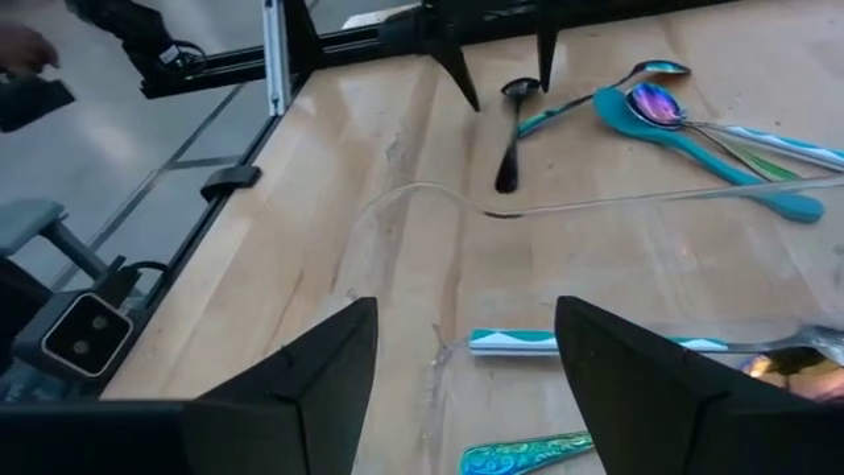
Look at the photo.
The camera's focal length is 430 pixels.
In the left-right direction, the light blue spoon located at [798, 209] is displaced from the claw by 21.4 centimeters right.
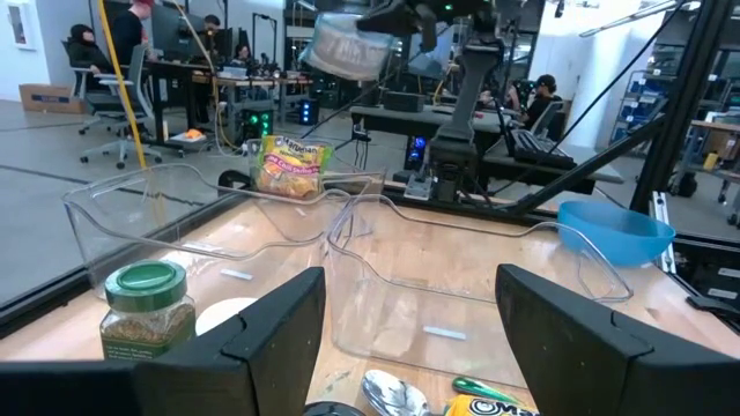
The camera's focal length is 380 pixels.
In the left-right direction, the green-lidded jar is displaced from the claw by 15.0 centimeters left.
